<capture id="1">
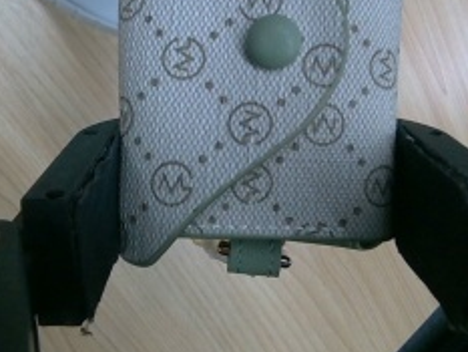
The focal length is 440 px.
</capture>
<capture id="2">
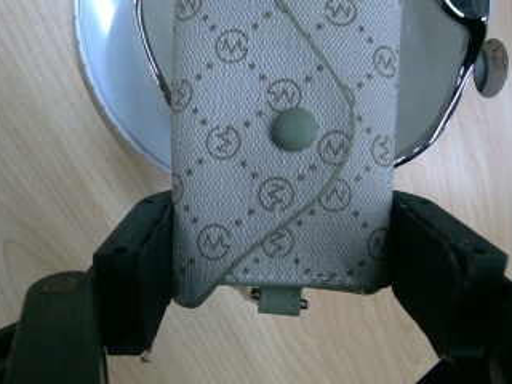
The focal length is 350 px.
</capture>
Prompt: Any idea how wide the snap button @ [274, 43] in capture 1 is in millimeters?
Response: Approx. 11mm

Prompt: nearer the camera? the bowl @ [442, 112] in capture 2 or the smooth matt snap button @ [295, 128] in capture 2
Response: The smooth matt snap button

